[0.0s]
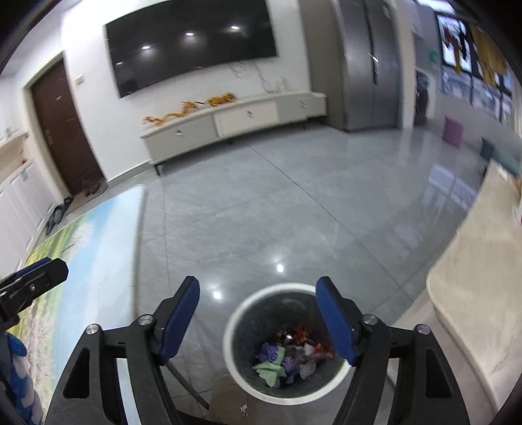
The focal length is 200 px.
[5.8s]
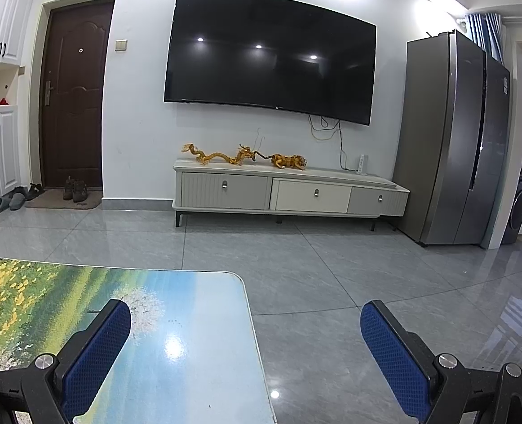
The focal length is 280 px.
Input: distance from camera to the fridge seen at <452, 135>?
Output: About 1.64 m
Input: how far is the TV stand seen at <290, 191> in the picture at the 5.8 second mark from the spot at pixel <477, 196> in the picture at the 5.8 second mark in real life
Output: About 1.71 m
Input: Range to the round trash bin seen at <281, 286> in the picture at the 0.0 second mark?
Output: About 0.42 m
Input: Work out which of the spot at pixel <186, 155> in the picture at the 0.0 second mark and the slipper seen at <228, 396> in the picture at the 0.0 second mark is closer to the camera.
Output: The slipper seen at <228, 396> in the picture at the 0.0 second mark
